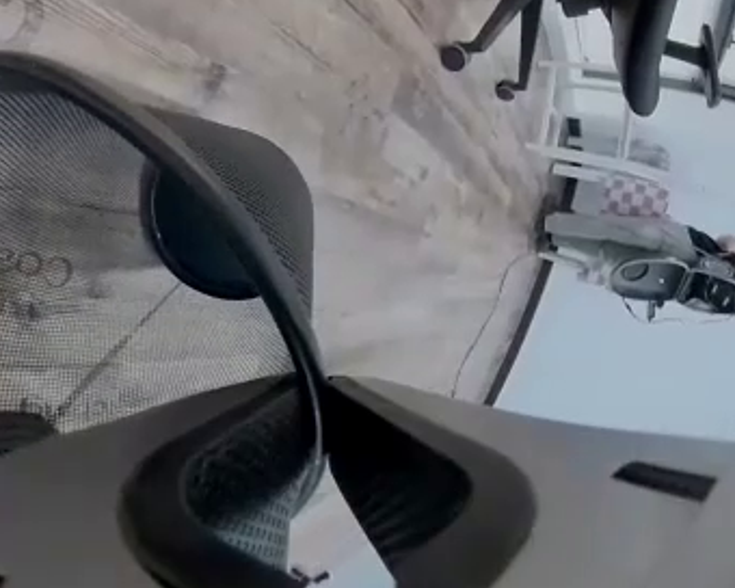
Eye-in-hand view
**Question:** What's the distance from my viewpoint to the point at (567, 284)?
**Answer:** 268.3 cm

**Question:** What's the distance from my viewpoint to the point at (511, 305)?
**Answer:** 226.0 cm

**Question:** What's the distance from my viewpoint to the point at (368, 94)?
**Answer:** 48.9 cm

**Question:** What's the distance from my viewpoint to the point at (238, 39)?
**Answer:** 28.9 cm

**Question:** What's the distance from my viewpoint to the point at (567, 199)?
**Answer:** 262.8 cm

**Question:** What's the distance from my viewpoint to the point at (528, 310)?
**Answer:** 289.0 cm

